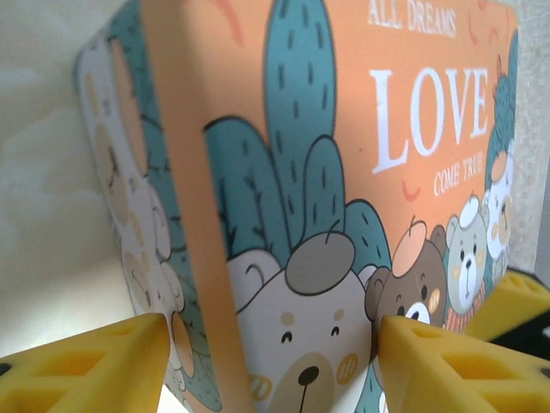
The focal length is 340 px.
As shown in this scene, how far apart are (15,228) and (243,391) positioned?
80 mm

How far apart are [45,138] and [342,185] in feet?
0.285

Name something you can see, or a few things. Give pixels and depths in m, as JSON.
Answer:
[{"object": "LOVE box", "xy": [344, 215], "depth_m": 0.075}]

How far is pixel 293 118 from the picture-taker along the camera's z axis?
62 mm

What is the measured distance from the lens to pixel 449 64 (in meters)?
0.104

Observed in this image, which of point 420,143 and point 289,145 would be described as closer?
point 289,145

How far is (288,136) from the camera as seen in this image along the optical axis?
0.203ft

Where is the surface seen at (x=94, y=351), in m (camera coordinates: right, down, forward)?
(-0.037, 0.030, 0.071)

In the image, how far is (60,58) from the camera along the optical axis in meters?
0.099

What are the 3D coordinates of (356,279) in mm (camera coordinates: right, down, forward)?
(21, 17, 81)

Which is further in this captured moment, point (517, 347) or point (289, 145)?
point (517, 347)

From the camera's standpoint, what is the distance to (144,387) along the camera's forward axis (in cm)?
7.7

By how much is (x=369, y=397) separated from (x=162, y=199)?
0.077m

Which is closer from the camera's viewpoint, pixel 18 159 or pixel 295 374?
pixel 295 374

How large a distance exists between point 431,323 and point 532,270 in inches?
24.55

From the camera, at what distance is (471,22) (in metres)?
0.113

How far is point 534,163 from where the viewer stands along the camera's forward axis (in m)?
0.520

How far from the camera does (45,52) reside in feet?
0.316
